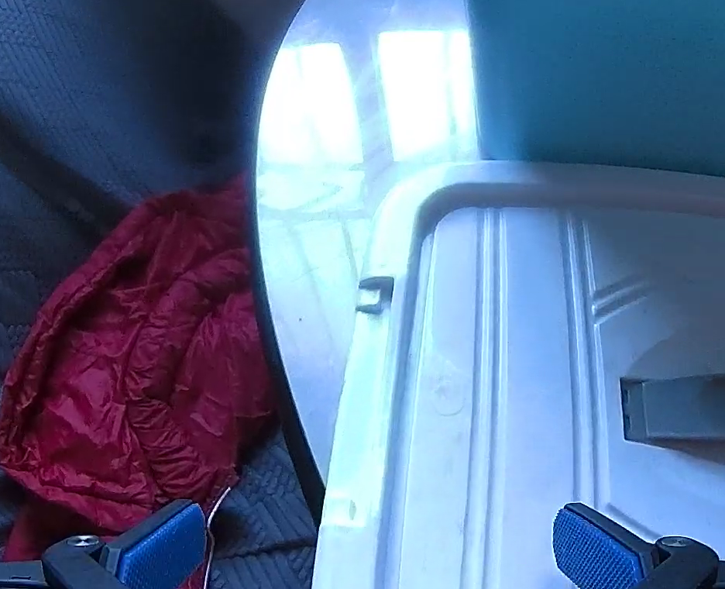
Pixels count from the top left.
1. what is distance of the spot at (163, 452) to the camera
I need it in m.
Its depth is about 0.488 m.
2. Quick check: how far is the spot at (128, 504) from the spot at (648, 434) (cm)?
About 43.8 cm, straight-line.
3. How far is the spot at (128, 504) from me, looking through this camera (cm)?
Close to 46.0 cm.
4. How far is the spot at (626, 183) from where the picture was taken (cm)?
Roughly 23.6 cm from the viewpoint.
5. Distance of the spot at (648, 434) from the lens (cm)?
I'd estimate 17.5 cm.
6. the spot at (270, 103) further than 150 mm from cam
yes
